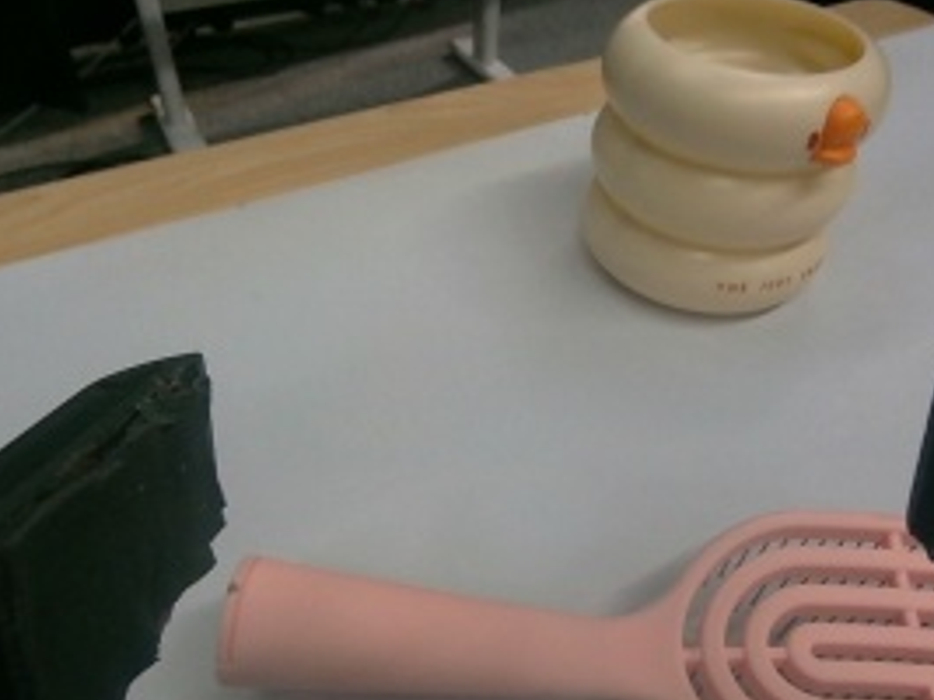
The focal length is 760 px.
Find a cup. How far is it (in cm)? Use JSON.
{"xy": [732, 141], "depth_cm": 25.2}
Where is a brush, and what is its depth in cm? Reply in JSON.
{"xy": [487, 638], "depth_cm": 18.1}
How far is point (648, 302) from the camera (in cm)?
31.5
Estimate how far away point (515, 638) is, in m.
0.182
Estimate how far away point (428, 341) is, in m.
0.292
